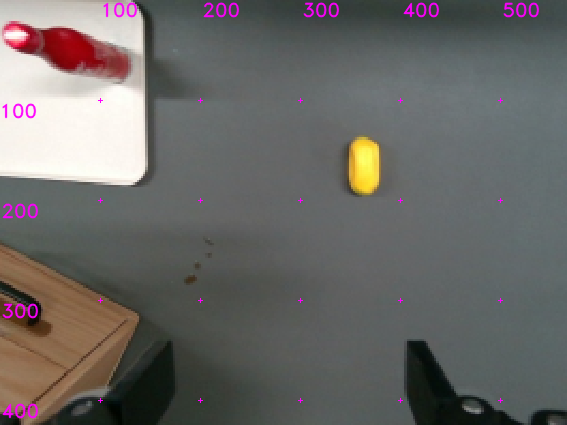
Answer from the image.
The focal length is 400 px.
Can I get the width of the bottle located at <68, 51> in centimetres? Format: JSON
{"answer_cm": 5.1}
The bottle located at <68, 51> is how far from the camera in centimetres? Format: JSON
{"answer_cm": 44.8}
